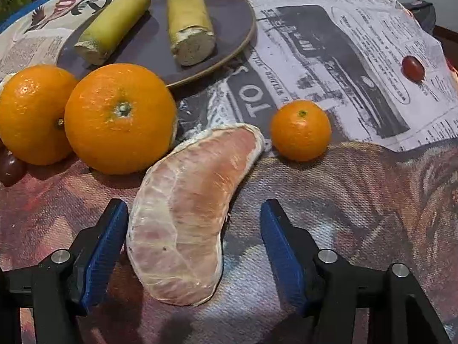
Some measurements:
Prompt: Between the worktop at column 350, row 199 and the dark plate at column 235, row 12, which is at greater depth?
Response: The dark plate is farther.

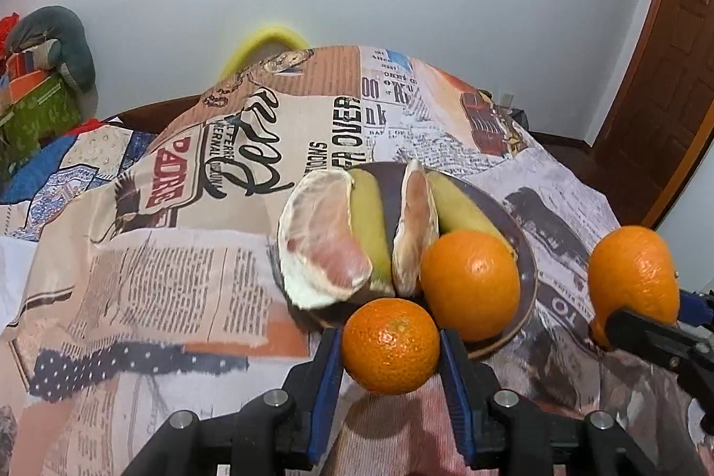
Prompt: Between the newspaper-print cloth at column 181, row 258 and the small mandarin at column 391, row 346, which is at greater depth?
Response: The newspaper-print cloth is farther.

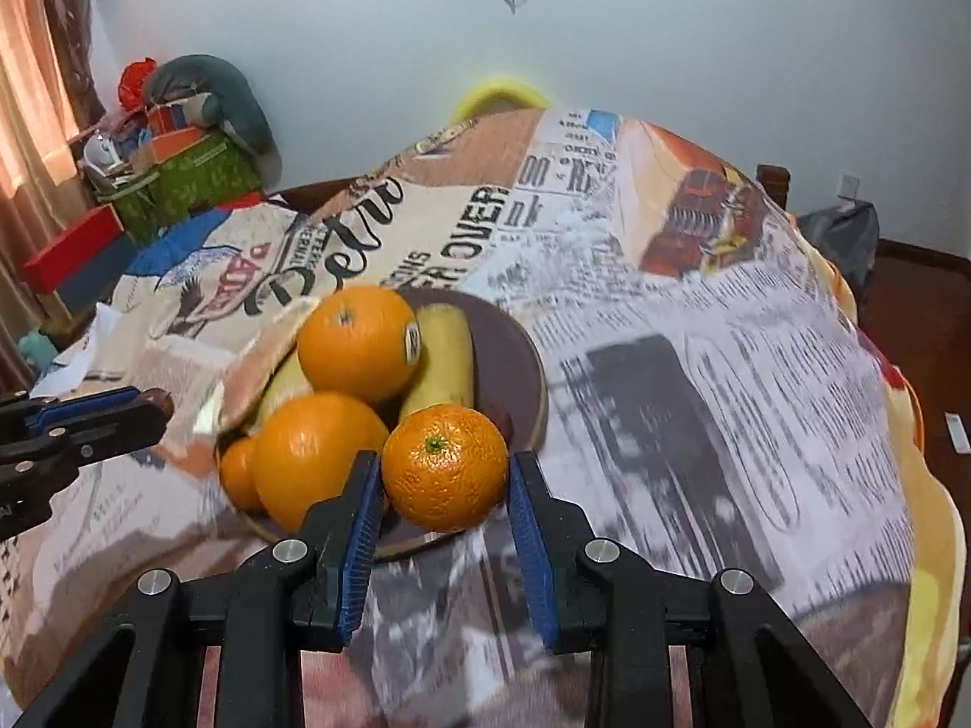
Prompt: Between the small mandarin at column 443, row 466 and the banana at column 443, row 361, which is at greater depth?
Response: The banana is farther.

